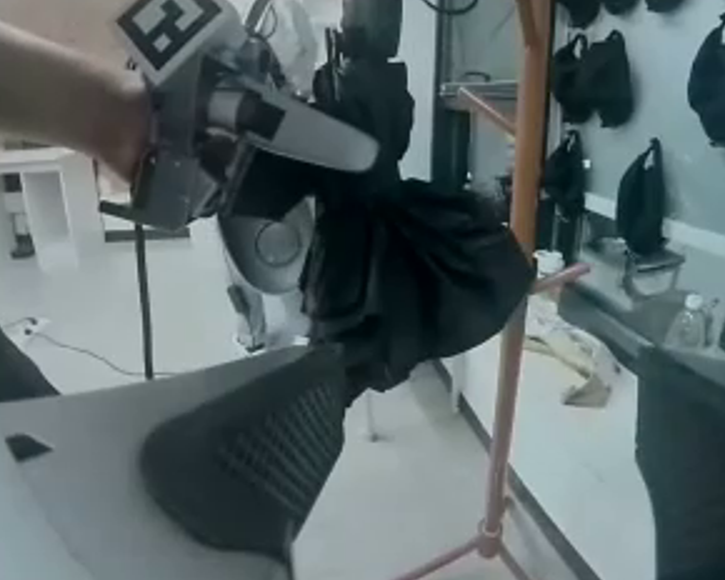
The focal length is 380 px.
How far from the camera would you say the umbrella at (396, 251) is? [cm]

around 25.6 cm

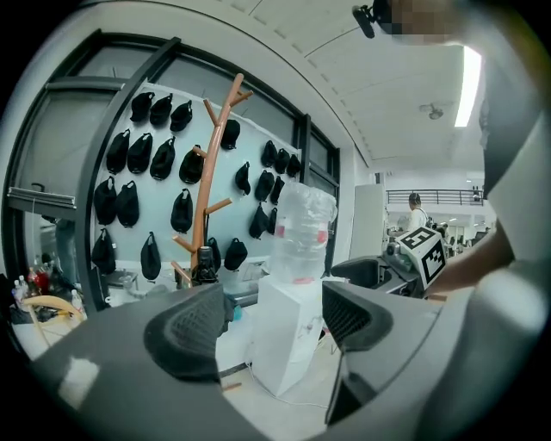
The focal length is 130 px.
How far from the camera would you say the dark umbrella at (206, 263) is? [cm]

around 30.5 cm

